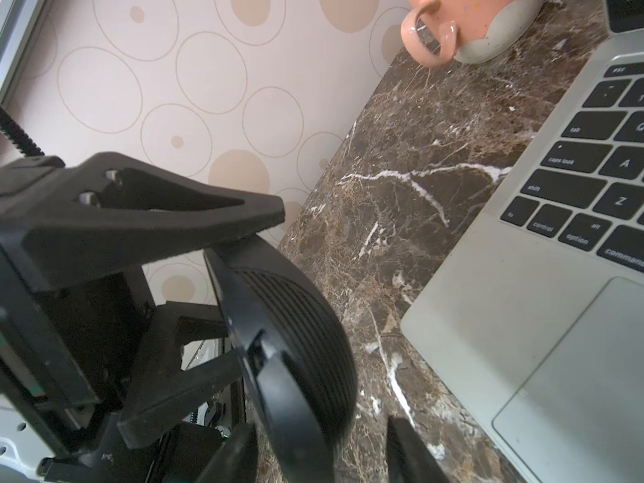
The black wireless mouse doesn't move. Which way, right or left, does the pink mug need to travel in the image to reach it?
left
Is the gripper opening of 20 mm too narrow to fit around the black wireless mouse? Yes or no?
yes
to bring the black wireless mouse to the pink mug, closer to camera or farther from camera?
farther
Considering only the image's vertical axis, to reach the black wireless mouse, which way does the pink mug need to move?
down
